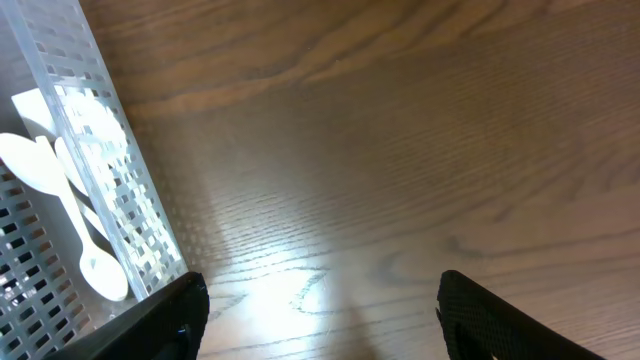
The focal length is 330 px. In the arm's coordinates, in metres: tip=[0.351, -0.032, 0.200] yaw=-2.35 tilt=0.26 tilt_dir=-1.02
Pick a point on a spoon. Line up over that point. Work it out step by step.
Spoon: at (27, 156)
Where the gripper would land: (304, 174)
Offset right in the image ≈ -0.233 m
Offset up in the image ≈ 0.019 m
Image right, in the arm's axes = (cos(yaw), sin(yaw)) = (cos(-2.35), sin(-2.35)) = (-0.703, -0.711)
Image up, in the arm's axes = (-sin(yaw), cos(yaw)) = (0.711, -0.703)
Move = offset right × image right + offset up × image up = -0.233 × (-0.703, -0.711) + 0.019 × (0.711, -0.703) = (0.177, 0.152) m
New position = tip + move = (0.351, -0.032) + (0.177, 0.152) = (0.528, 0.120) m
Distance to move = √(0.177² + 0.152²) = 0.233 m
Lined up before the move (within 0.02 m)? 0.233 ≥ 0.02, so no
